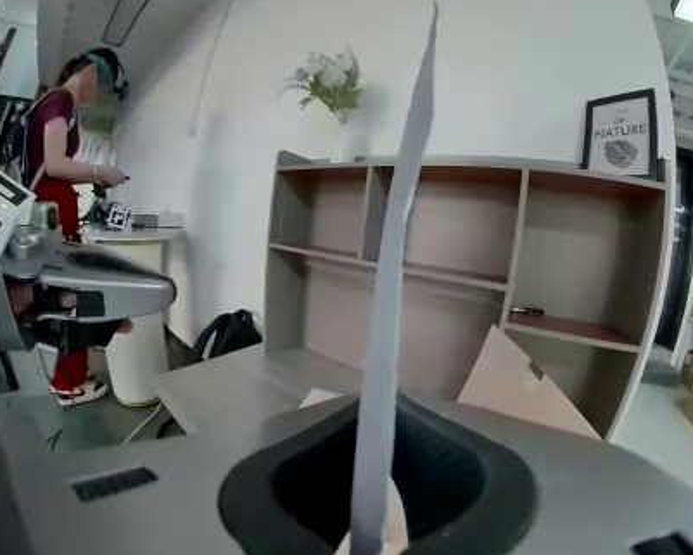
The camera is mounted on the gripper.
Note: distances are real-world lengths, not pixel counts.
Estimate the distance that separates the spot at (481, 33) and the spot at (237, 44). Reply in plain English. -> approx 137.7 centimeters
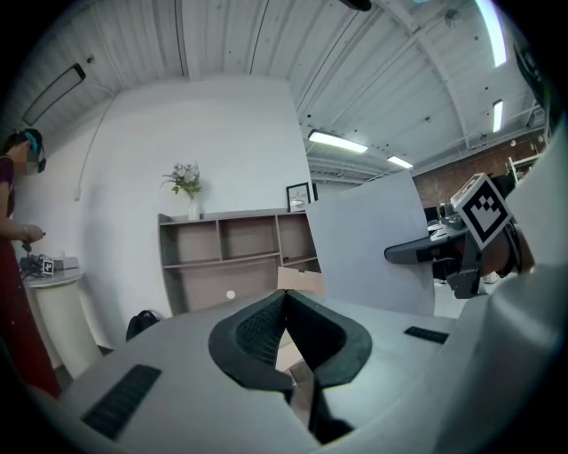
Estimate the distance that separates the spot at (253, 185) and the spot at (380, 167). Reply in plain English. -> approx 515.0 centimeters
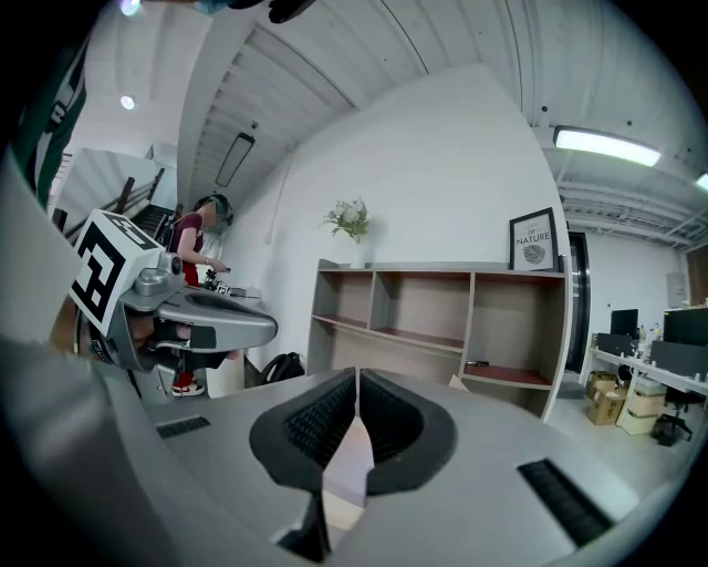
Estimate the distance that separates the spot at (308, 274) and the spot at (407, 178). Reply in plain English. -> approx 84.5 centimeters
